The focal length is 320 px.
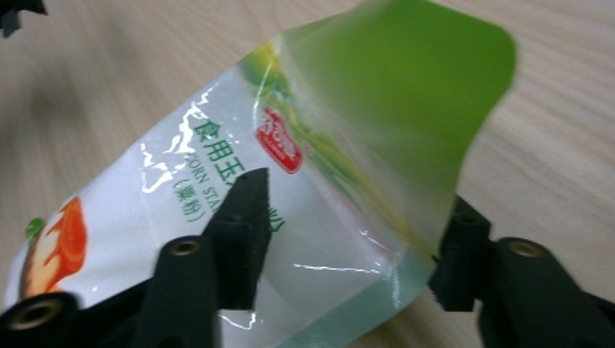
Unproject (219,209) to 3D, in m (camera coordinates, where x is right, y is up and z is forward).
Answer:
(-0.021, -0.009, 0.075)

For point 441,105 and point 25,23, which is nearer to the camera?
point 441,105

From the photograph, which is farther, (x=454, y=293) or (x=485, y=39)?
(x=485, y=39)

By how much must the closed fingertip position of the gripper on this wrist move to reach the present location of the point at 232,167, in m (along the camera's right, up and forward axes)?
(-0.040, 0.009, 0.021)

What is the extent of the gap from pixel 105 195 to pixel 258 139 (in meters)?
0.068

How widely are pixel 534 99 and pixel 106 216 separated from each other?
0.608 ft

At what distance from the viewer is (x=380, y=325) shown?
0.406 feet

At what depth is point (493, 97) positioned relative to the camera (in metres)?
0.140

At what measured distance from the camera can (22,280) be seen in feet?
0.401

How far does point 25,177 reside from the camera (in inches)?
9.20

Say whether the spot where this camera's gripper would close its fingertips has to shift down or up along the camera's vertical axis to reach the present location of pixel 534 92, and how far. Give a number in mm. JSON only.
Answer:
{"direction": "up", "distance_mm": 43}

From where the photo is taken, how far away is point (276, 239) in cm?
8.9

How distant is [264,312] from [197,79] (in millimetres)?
178

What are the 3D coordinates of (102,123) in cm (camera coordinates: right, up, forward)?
(-14.9, 3.6, 22.9)

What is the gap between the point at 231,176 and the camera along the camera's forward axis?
127 mm

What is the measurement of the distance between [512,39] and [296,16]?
0.124m

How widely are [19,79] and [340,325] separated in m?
0.367

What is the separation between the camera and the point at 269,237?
0.289ft

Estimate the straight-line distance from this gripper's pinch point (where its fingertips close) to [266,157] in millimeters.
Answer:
28

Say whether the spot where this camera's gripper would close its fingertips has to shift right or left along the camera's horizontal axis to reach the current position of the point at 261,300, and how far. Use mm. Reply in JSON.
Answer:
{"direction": "left", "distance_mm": 20}

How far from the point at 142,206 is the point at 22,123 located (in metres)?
0.228

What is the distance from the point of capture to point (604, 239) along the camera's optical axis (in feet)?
0.364

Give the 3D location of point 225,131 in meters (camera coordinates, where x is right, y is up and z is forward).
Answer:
(-0.037, 0.019, 0.145)

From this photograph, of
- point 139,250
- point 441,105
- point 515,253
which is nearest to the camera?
point 515,253

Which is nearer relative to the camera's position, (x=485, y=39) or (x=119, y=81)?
(x=485, y=39)

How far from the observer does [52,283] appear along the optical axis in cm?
11.3

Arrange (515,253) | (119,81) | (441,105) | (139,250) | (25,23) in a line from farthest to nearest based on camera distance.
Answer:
(25,23), (119,81), (441,105), (139,250), (515,253)
